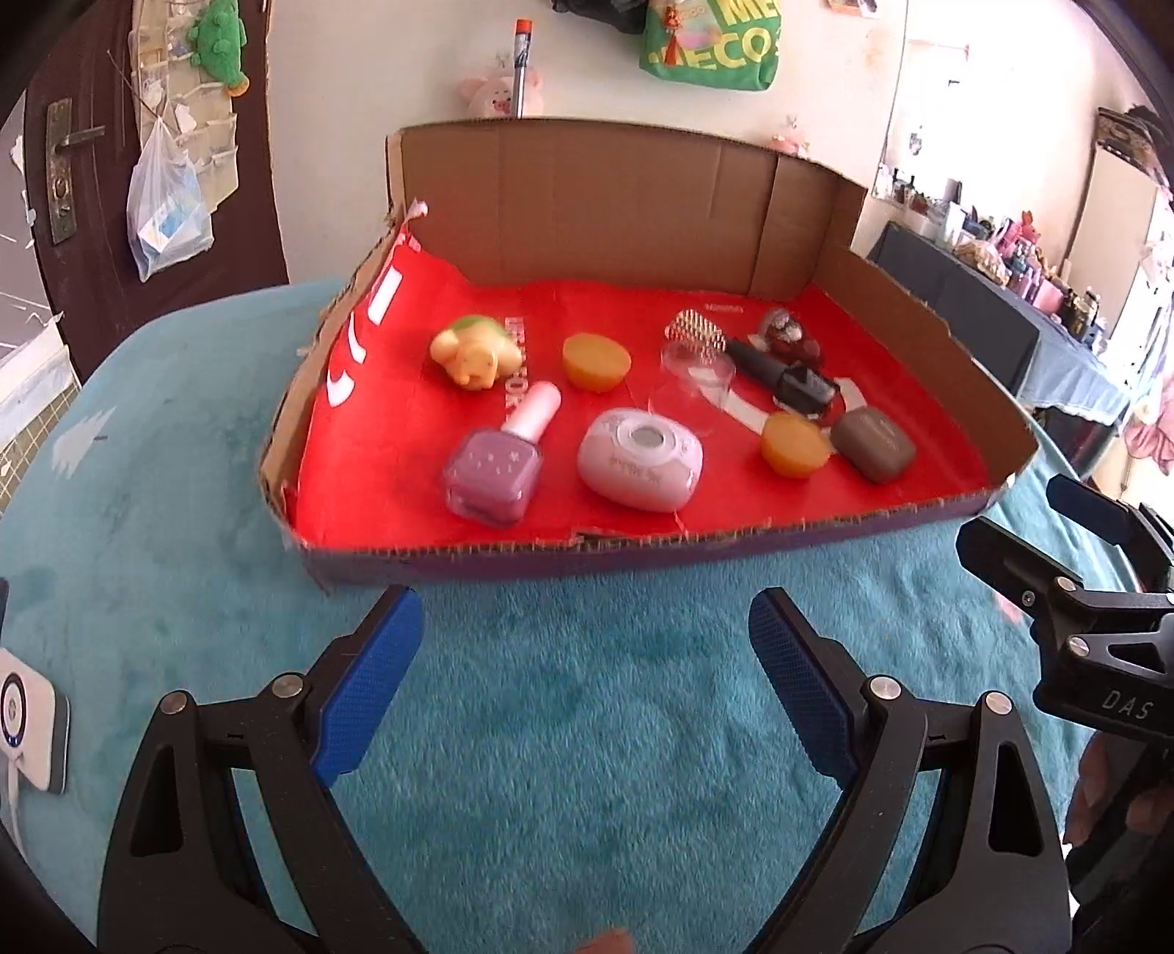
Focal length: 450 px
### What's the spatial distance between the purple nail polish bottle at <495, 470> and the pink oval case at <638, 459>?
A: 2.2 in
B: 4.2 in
A: 2.2 in

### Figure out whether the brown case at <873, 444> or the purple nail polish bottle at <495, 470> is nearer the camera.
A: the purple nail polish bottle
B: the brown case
A: the purple nail polish bottle

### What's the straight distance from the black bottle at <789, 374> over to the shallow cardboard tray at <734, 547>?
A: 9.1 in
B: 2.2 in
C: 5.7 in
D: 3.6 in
C: 5.7 in

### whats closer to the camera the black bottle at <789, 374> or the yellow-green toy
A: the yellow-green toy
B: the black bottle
A: the yellow-green toy

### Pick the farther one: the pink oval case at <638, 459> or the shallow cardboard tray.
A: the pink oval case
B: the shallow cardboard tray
A: the pink oval case

